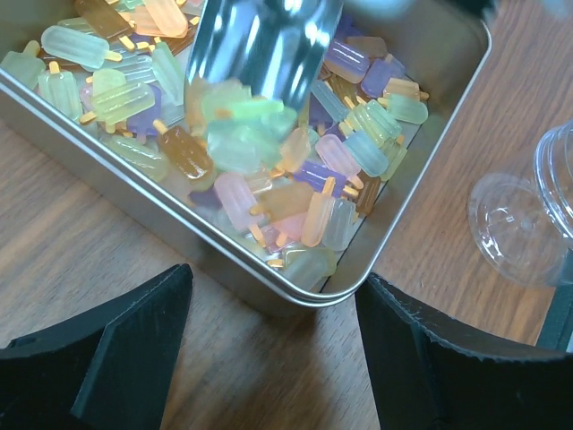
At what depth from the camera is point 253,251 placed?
15.9 centimetres

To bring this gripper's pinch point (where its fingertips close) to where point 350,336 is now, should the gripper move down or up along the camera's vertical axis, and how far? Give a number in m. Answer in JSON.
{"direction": "down", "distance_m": 0.034}

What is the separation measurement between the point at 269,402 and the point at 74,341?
10.3 cm

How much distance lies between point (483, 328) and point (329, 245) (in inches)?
4.02

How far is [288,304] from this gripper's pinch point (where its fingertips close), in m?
0.03

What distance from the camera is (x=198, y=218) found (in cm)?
11.3

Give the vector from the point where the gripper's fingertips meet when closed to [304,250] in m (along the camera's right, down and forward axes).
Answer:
(0.014, -0.009, 0.017)

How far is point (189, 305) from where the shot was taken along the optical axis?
156 mm

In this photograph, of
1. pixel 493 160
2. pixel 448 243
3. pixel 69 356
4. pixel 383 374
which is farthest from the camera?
pixel 493 160

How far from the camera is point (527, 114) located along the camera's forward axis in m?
0.26

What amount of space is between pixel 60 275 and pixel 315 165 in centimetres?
12.7

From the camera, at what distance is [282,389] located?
0.507 feet

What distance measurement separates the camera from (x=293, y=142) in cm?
18.2

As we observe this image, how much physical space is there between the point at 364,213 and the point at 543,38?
0.27m

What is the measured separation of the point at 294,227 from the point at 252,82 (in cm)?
8.0

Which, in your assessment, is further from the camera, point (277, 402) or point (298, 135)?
point (298, 135)

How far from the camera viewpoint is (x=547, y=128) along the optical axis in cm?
26.4

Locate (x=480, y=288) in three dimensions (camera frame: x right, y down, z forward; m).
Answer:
(0.109, 0.040, 0.200)

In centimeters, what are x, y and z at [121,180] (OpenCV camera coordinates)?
(-6.0, -1.3, 12.1)

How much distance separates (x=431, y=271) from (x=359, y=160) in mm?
74

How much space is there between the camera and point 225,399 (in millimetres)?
147

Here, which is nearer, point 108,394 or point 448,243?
point 108,394

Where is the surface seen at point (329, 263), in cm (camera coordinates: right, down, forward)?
(1.8, 2.2, 16.7)

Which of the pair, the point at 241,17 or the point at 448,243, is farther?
the point at 448,243

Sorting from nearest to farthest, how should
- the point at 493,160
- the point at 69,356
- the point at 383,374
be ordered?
the point at 69,356 → the point at 383,374 → the point at 493,160

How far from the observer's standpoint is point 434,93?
0.730 ft

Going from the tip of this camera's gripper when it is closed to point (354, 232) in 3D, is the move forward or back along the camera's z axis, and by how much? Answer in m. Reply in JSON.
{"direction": "forward", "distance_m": 0.031}
